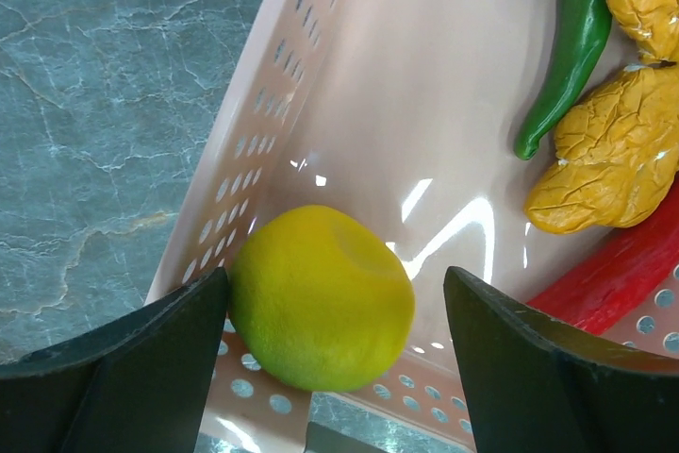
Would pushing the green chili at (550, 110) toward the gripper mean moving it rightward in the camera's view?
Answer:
No
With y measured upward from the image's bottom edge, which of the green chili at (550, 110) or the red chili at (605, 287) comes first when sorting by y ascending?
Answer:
The red chili
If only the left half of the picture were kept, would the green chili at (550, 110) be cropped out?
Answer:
Yes
